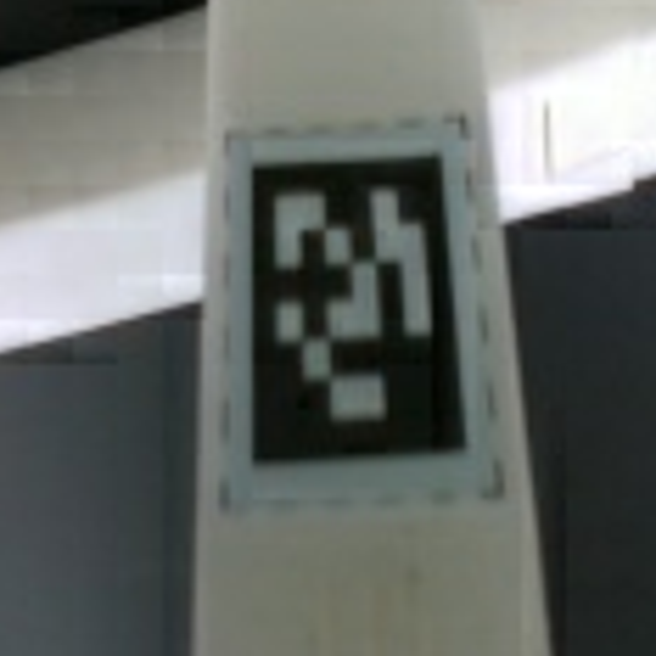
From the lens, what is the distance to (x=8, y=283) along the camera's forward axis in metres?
0.185

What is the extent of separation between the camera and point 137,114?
184 mm

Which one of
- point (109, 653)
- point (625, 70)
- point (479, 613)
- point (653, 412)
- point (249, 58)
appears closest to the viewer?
point (479, 613)

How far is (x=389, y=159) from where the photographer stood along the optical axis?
0.093 metres

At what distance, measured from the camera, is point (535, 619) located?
7.7 centimetres

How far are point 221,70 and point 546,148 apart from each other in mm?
92

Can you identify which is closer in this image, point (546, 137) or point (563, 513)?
point (546, 137)

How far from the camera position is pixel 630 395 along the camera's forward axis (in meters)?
0.254

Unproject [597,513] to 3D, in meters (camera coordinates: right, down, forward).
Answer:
(0.084, 0.032, 0.279)

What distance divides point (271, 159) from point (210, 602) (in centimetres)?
2.9

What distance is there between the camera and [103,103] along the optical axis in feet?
0.614

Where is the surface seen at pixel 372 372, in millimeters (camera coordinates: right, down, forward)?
(4, 2, 85)

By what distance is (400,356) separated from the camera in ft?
0.281

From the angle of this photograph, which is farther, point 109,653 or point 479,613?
point 109,653

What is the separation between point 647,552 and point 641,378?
0.052 meters

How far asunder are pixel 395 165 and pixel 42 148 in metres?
0.116

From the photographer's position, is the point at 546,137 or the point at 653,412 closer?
the point at 546,137

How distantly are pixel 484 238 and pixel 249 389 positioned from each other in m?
0.026

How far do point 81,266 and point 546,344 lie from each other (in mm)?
127

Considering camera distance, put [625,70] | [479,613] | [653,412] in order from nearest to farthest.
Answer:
[479,613], [625,70], [653,412]

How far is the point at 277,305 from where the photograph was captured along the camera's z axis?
0.088m

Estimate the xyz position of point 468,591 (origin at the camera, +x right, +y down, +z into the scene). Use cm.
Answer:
(1.2, 1.3, 7.8)

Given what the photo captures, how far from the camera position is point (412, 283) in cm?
8.8
